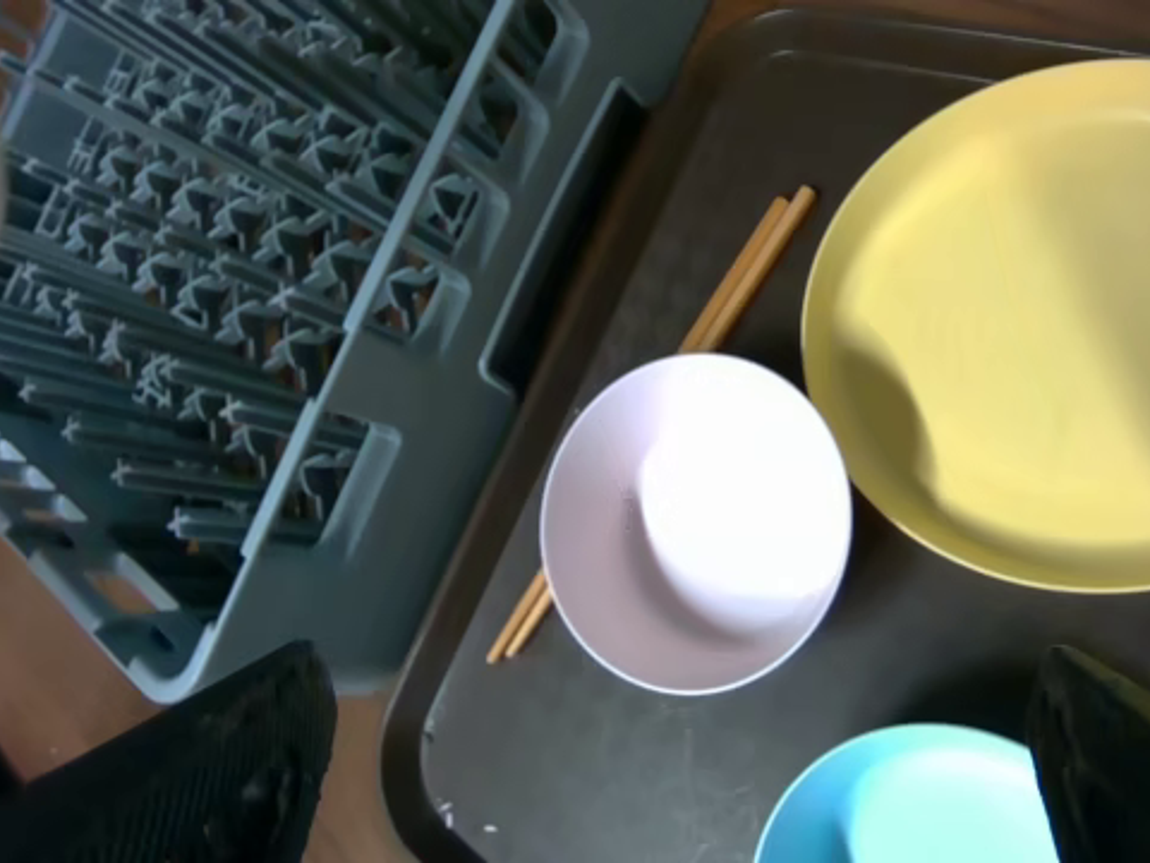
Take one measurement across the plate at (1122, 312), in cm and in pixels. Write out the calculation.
Actual size ≈ 18.1 cm
Edge pixels: (1120, 61), (1120, 593)
Size in pixels = 593 - 61 = 532 px
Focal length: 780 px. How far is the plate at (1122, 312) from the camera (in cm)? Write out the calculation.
Distance from the camera = focal length × actual size / size in pixels = 780 × 18.1 / 532 = 26.5 cm
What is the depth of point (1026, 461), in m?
0.272
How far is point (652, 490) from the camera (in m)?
0.330
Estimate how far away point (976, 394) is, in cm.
28.4
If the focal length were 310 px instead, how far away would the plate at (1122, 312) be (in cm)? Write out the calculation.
Distance from the camera = focal length × actual size / size in pixels = 310 × 18.1 / 532 = 10.5 cm
